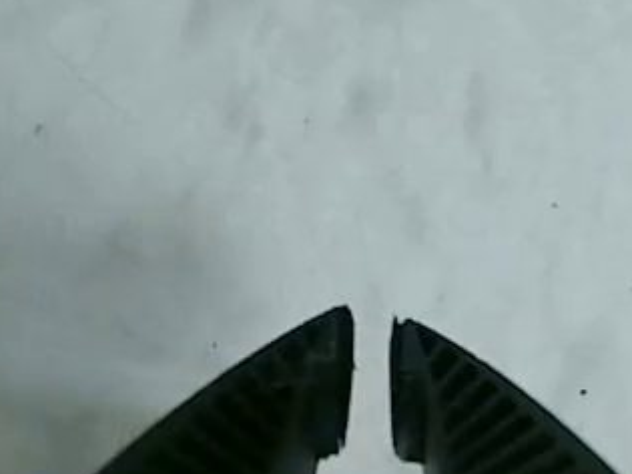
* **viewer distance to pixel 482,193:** 22.9 cm.
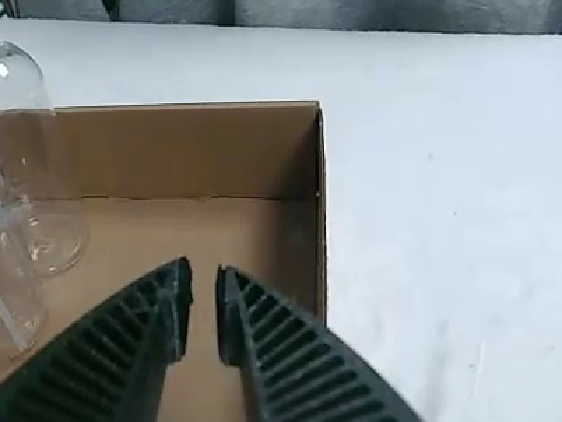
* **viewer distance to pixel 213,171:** 31.2 cm.
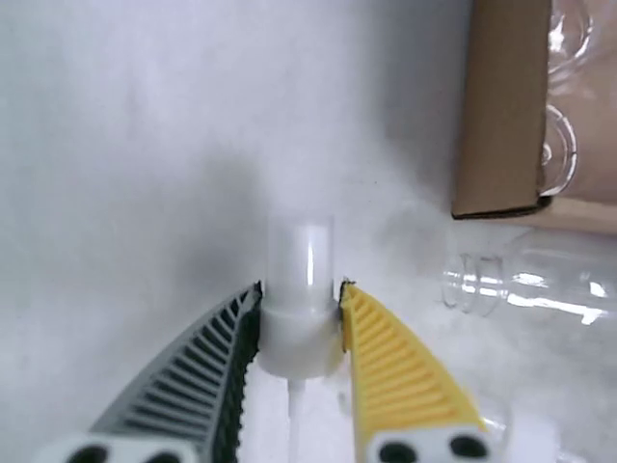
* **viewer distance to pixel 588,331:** 15.8 cm.
